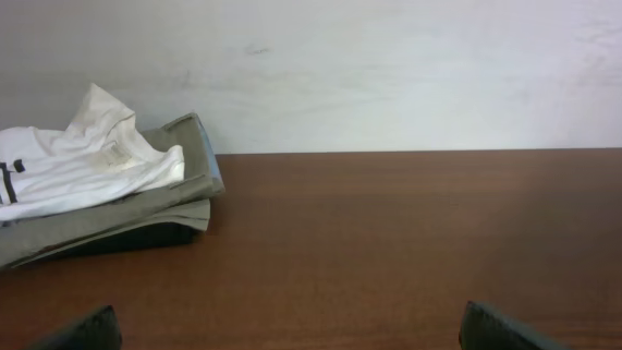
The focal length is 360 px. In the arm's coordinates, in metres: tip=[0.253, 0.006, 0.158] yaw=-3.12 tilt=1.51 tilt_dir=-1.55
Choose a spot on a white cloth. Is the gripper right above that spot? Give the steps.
White cloth: at (87, 164)
Where the gripper would land: below the image
Gap right in the image ≈ -0.261 m
Gap up in the image ≈ 0.344 m
Image right, in the arm's axes = (cos(yaw), sin(yaw)) = (cos(-3.12), sin(-3.12)) = (-1.000, -0.022)
Image up, in the arm's axes = (-sin(yaw), cos(yaw)) = (0.022, -1.000)
Move = gap right × image right + gap up × image up = -0.261 × (-1.000, -0.022) + 0.344 × (0.022, -1.000) = (0.269, -0.338) m
Target = tip + move = (0.253, 0.006) + (0.269, -0.338) = (0.522, -0.332) m
Distance to move = √(0.269² + (-0.338)²) = 0.432 m
Lined up (within 0.02 m)? 0.432 ≥ 0.02, so no
